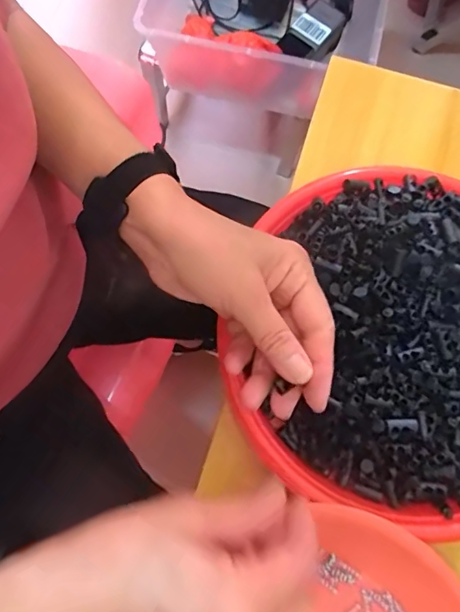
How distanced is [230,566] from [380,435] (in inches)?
5.63

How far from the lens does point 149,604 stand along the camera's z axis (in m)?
0.211

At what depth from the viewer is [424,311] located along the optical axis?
0.336 meters

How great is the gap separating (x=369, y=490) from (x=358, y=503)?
0.012m

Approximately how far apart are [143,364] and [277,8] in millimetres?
553

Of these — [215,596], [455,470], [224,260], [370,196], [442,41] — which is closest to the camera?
[215,596]

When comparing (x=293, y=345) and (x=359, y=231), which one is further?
(x=359, y=231)

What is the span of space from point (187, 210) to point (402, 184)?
174 mm

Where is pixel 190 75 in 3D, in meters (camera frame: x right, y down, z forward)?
(-0.056, -0.329, 0.673)

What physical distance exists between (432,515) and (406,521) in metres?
0.018

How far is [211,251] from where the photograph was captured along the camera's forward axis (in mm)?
263

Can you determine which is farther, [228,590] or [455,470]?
[455,470]

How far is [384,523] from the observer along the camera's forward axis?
322mm

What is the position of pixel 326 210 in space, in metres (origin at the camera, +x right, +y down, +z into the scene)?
(0.067, -0.069, 0.350)

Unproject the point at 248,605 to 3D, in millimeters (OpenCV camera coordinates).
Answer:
(6, 117, 210)

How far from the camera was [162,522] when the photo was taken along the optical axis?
234 mm

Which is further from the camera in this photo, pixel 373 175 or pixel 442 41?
pixel 442 41

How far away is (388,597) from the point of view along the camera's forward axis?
1.097 feet

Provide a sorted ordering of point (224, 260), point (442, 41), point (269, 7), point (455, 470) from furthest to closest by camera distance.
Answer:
point (442, 41) > point (269, 7) > point (455, 470) > point (224, 260)

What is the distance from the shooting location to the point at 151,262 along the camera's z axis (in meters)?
0.289

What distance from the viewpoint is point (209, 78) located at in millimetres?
671

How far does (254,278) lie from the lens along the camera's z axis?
0.877 ft

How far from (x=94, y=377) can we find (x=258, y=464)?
27.0 centimetres
